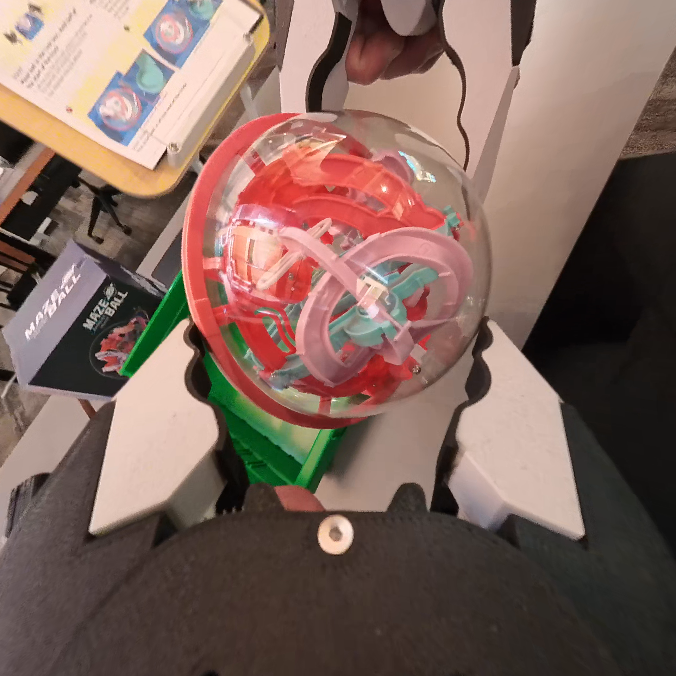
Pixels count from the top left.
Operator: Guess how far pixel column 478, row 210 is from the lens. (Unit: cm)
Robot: 11.8 cm
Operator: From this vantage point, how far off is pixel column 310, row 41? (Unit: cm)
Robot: 14.4 cm
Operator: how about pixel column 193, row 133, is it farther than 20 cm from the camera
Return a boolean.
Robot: True
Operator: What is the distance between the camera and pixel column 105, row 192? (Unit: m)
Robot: 2.234 m
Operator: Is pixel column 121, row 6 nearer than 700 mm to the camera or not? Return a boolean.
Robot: True
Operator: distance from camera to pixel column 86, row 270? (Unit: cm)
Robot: 37.6 cm
